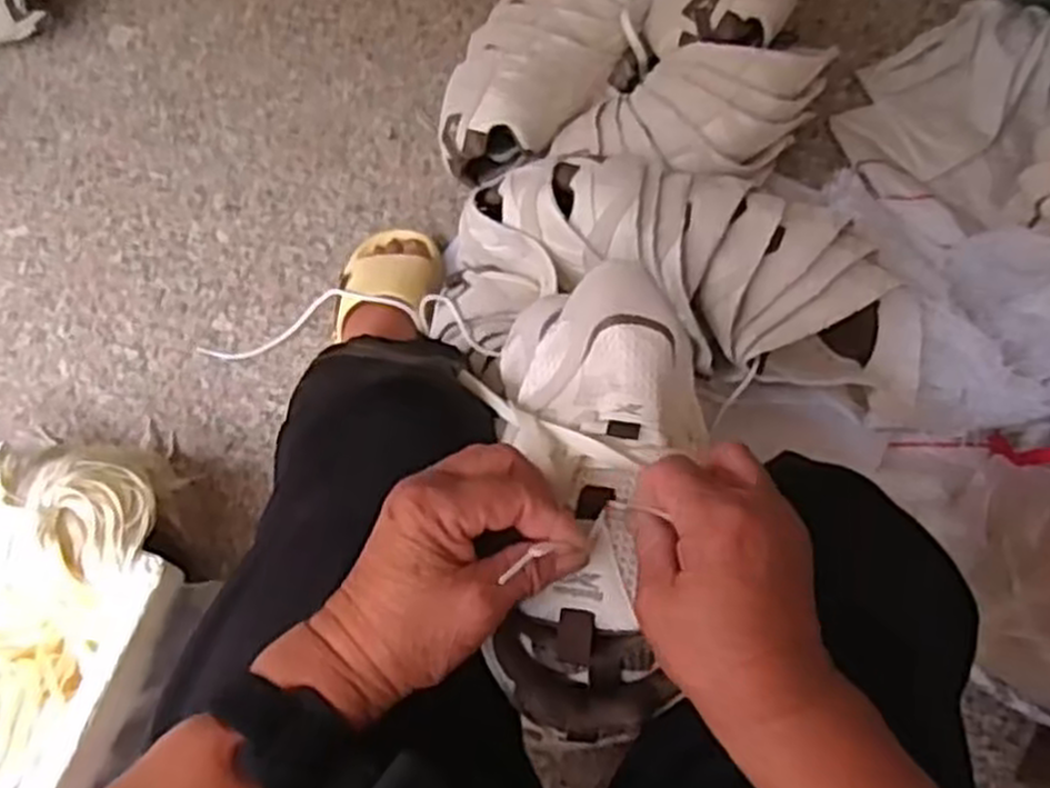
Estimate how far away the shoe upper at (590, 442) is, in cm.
43.6
